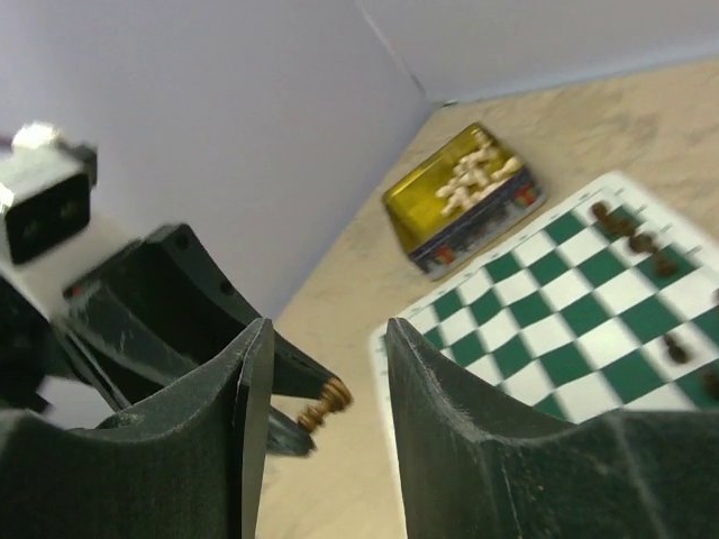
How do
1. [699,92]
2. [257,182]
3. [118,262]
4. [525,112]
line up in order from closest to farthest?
[118,262] → [699,92] → [525,112] → [257,182]

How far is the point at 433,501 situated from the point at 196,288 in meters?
0.185

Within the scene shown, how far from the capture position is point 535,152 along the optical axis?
63.8 centimetres

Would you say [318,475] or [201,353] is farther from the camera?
[318,475]

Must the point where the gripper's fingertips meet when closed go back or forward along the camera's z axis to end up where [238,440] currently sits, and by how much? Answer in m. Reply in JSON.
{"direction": "back", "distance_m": 0.059}

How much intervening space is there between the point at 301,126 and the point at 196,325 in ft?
2.096

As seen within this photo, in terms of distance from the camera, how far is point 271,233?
810 millimetres

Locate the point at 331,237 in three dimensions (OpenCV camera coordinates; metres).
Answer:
(-0.050, -0.057, 0.870)

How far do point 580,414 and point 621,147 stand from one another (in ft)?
1.024

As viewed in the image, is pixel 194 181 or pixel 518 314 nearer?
pixel 518 314

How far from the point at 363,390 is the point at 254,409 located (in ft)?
1.545

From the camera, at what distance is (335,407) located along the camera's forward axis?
0.225 m

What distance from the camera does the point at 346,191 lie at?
0.873m

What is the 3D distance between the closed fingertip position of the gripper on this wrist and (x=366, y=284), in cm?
54.8

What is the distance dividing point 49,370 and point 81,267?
0.099 metres

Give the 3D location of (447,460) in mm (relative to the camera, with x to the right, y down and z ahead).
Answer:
(13, 27, 70)

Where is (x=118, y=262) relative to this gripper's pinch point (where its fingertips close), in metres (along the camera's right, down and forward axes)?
(-0.104, -0.021, 0.073)

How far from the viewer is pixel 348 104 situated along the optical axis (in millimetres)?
855

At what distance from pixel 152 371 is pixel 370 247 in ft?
1.840

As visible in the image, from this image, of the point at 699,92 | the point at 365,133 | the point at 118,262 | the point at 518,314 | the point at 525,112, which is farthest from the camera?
the point at 365,133

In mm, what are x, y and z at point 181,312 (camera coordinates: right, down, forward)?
(-87, 21, 233)

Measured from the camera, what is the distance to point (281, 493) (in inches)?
21.50

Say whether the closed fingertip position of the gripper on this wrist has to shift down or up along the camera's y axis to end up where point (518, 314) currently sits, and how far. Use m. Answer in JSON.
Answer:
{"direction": "down", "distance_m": 0.027}

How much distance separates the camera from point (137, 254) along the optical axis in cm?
23.0

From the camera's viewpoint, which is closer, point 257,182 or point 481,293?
point 481,293

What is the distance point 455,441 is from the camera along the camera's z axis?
0.065 m

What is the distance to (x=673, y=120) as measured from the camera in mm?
519
